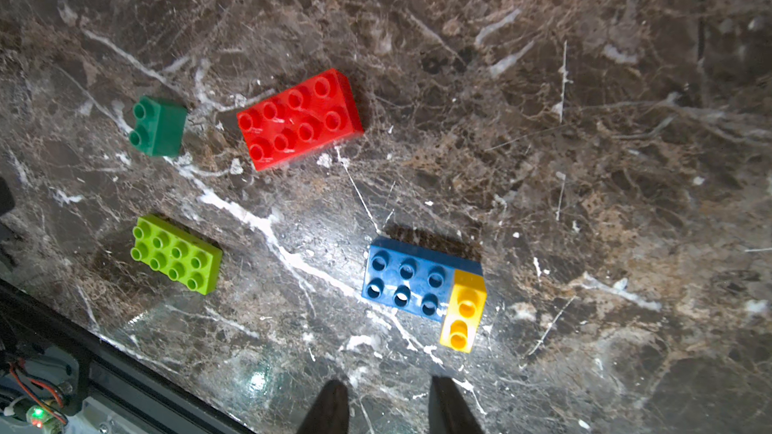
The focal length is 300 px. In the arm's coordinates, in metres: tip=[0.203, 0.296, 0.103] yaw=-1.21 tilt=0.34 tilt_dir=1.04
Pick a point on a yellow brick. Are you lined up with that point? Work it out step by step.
Yellow brick: at (467, 298)
Going straight down, the gripper lands at: (419, 294)
Offset right in the picture: about 0.025 m
Offset up in the picture: about 0.010 m
Picture right, in the arm's axes = (cos(yaw), sin(yaw)) = (cos(-1.21), sin(-1.21)) = (0.353, -0.936)
Picture up, in the arm's axes = (-sin(yaw), cos(yaw)) = (0.936, 0.353)
Move = offset right * picture right + offset up * picture up = 0.025 * (0.353, -0.936) + 0.010 * (0.936, 0.353) = (0.018, -0.020) m
Target = tip + move = (0.203, 0.296) + (0.018, -0.020) = (0.221, 0.276) m
Length of the move = sqrt(0.018^2 + (-0.020)^2) = 0.027 m
Lined up (within 0.02 m)? 0.027 >= 0.02, so no
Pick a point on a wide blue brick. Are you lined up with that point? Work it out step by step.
Wide blue brick: at (409, 278)
Going straight down, the gripper lands at: (419, 294)
Offset right in the picture: about -0.005 m
Offset up in the picture: about 0.010 m
Picture right, in the arm's axes = (cos(yaw), sin(yaw)) = (cos(-1.21), sin(-1.21)) = (0.353, -0.936)
Picture up, in the arm's axes = (-sin(yaw), cos(yaw)) = (0.936, 0.353)
Move = offset right * picture right + offset up * picture up = -0.005 * (0.353, -0.936) + 0.010 * (0.936, 0.353) = (0.008, 0.008) m
Target = tip + move = (0.203, 0.296) + (0.008, 0.008) = (0.211, 0.304) m
Length of the move = sqrt(0.008^2 + 0.008^2) = 0.011 m
Lined up (within 0.02 m)? 0.011 < 0.02, so yes
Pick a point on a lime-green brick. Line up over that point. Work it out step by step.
Lime-green brick: at (176, 254)
Going straight down, the gripper lands at: (419, 294)
Offset right in the picture: about -0.173 m
Offset up in the picture: about 0.007 m
Picture right, in the arm's axes = (cos(yaw), sin(yaw)) = (cos(-1.21), sin(-1.21)) = (0.353, -0.936)
Picture up, in the arm's axes = (-sin(yaw), cos(yaw)) = (0.936, 0.353)
Move = offset right * picture right + offset up * picture up = -0.173 * (0.353, -0.936) + 0.007 * (0.936, 0.353) = (-0.055, 0.164) m
Target = tip + move = (0.203, 0.296) + (-0.055, 0.164) = (0.148, 0.460) m
Length of the move = sqrt((-0.055)^2 + 0.164^2) = 0.173 m
Already lined up (within 0.02 m)? 0.173 >= 0.02, so no
